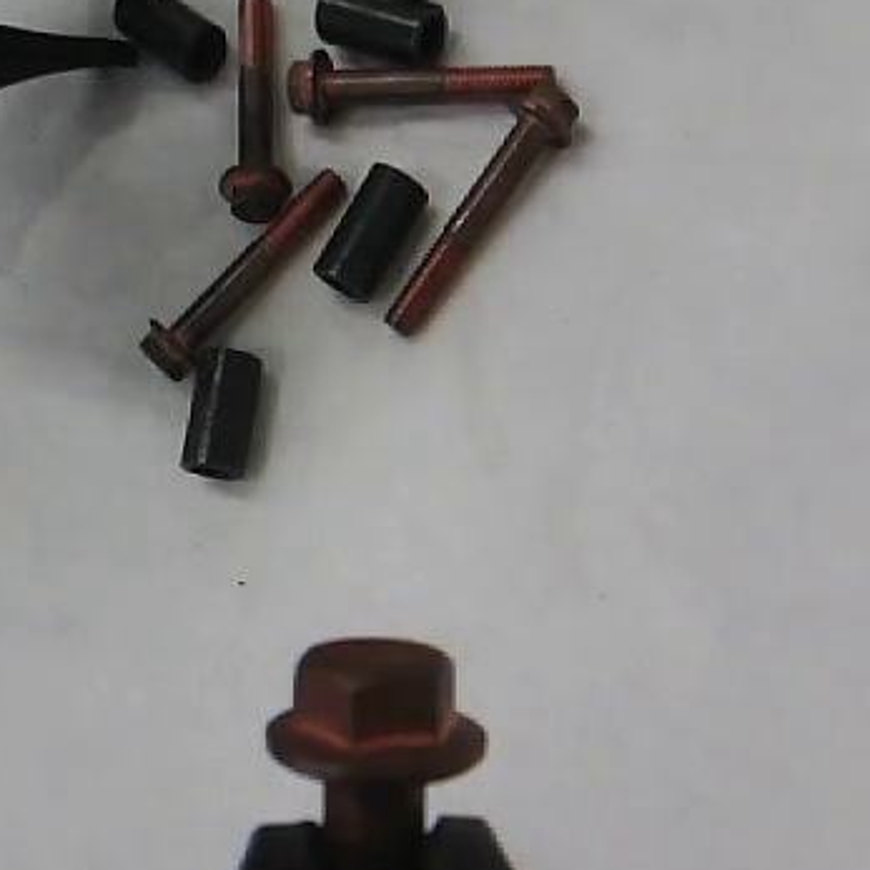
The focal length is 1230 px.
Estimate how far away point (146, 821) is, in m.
0.335
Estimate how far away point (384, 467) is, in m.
0.334
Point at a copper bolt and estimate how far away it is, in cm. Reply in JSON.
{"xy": [324, 91], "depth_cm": 35.0}
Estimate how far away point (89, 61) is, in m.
0.376
